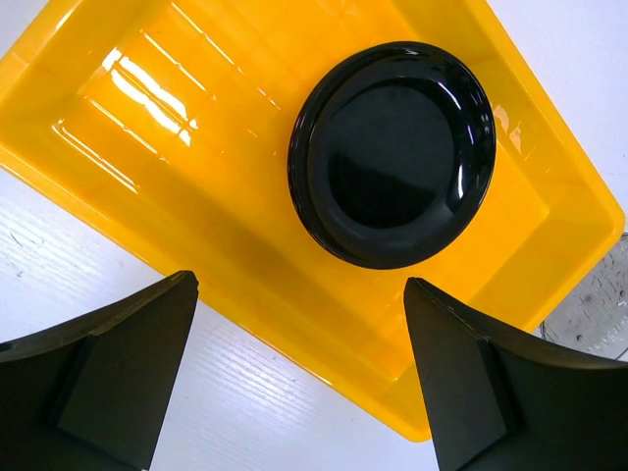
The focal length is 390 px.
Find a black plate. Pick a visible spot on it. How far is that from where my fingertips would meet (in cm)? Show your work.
Where the fingertips would meet: pixel (298, 282), depth: about 14.9 cm
Black plate: pixel (391, 156), depth: about 26.3 cm
Forward = object depth - fingertip depth = 26.3 - 14.9 = 11.4 cm
Right of the fingertips: about 5.9 cm
Down from the fingertips: about -7.3 cm
Total distance = sqrt(forward^2 + right^2 + down^2) = sqrt(11.4^2 + 5.9^2 + (-7.3)^2) = 14.8 cm
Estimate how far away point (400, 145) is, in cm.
26.2
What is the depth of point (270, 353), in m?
0.323
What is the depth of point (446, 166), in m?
0.274
